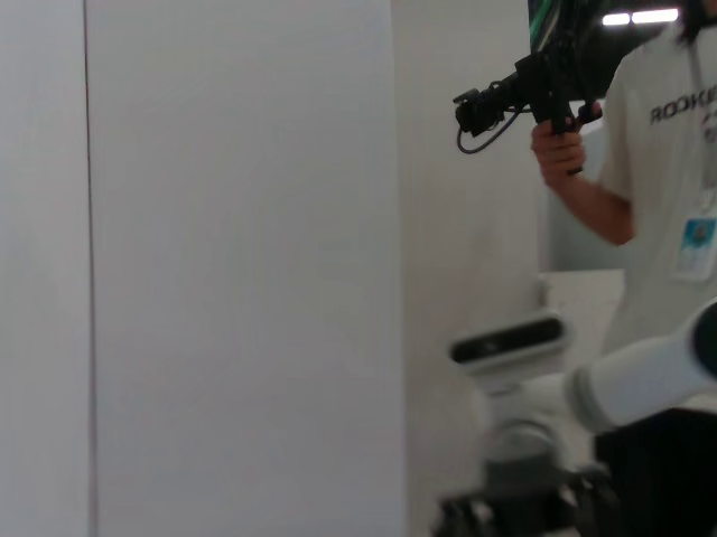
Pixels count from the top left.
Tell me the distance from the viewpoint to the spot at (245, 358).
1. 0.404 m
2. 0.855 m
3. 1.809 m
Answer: 2.
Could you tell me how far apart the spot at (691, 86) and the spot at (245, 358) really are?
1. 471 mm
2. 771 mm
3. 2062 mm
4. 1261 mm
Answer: 2.
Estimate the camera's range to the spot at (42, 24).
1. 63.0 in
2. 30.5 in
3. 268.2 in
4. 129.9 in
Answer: 2.
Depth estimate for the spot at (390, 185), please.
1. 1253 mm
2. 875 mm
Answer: 2.
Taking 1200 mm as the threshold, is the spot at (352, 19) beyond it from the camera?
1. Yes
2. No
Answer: 2.
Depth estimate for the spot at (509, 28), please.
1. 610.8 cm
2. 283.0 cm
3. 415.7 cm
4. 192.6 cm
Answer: 4.
